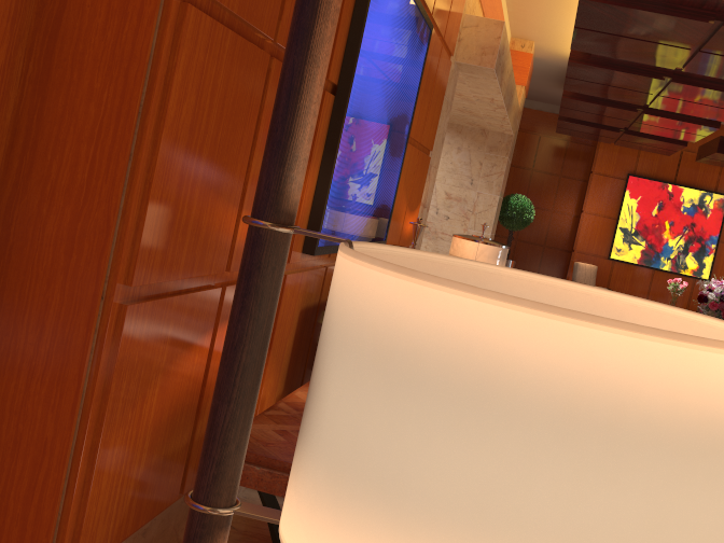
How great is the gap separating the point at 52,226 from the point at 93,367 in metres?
0.38

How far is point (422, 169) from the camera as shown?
24.9 feet

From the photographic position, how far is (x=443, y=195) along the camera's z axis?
47.9 ft

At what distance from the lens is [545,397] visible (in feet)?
1.59

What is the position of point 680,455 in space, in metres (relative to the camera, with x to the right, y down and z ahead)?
(0.17, 0.10, 0.49)

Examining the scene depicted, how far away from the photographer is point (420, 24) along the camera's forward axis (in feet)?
18.5

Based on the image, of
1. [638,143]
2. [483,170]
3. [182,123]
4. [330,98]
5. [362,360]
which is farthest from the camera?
[638,143]

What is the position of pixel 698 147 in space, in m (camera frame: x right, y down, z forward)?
(6.58, -2.43, 18.36)

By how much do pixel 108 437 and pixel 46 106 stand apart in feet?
2.92

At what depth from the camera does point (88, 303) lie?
8.11 ft

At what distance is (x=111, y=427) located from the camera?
8.58 feet

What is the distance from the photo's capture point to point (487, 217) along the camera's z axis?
14498 mm

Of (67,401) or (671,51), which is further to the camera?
(671,51)

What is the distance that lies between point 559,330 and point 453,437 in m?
0.08

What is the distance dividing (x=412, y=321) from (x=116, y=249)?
6.80ft

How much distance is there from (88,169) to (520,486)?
7.04 feet

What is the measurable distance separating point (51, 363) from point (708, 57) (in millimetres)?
7438

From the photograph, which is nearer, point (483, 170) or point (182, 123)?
point (182, 123)

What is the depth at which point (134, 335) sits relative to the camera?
8.60 ft

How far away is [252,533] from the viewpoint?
393 cm

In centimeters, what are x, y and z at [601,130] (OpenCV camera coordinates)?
(407, -239, 1601)

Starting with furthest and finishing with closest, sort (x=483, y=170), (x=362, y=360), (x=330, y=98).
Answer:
(x=483, y=170) → (x=330, y=98) → (x=362, y=360)

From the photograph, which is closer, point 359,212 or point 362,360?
point 362,360
